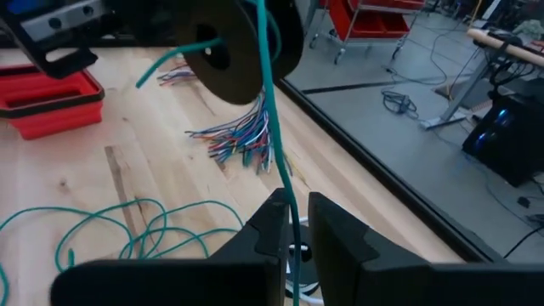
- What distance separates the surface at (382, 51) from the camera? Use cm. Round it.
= 371
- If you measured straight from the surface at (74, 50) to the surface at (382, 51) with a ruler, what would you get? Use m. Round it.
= 4.10
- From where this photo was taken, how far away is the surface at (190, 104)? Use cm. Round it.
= 50
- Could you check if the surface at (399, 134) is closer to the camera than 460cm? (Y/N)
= Y
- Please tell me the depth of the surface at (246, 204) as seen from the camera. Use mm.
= 354
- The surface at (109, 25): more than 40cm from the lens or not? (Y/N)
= N
